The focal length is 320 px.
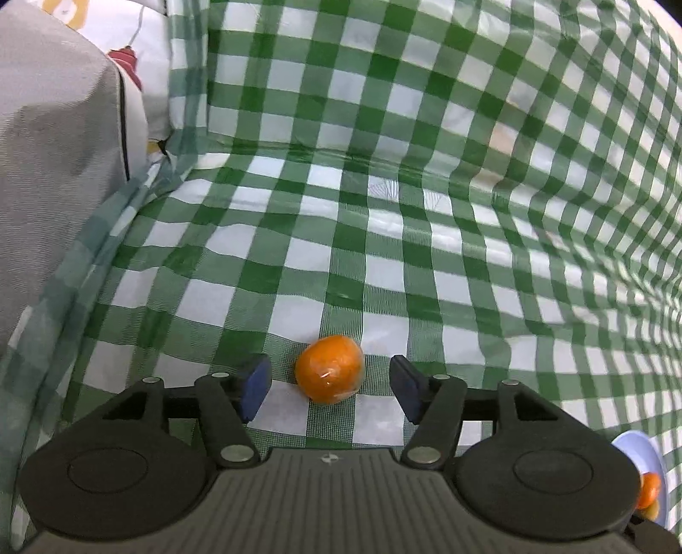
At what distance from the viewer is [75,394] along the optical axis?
13.0 centimetres

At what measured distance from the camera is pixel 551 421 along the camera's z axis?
6.1cm

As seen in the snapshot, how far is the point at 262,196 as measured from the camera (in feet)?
0.875

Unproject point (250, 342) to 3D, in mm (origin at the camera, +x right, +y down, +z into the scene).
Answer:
(-49, 35, 180)

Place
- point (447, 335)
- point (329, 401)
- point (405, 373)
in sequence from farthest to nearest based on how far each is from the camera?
point (447, 335)
point (329, 401)
point (405, 373)

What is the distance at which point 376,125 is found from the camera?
289mm

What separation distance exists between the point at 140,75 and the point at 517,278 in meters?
0.385

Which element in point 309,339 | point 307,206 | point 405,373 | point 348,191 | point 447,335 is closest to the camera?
point 405,373

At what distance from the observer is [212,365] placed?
16.6cm

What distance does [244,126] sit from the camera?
11.32 inches

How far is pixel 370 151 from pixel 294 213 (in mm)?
116

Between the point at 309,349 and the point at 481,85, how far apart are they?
302mm

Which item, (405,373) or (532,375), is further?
(532,375)

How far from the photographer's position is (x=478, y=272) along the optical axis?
265 millimetres

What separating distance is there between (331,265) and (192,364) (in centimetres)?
12.1

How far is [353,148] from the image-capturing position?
307mm

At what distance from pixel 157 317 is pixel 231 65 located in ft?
0.795

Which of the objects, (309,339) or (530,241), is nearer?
(309,339)

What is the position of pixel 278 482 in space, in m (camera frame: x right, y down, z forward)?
(-0.010, 0.038, 0.051)

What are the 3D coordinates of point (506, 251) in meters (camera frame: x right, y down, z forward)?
(0.176, -0.033, 0.286)

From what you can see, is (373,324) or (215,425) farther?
(373,324)

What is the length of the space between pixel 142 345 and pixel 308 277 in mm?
120

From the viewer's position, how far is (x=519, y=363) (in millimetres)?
212
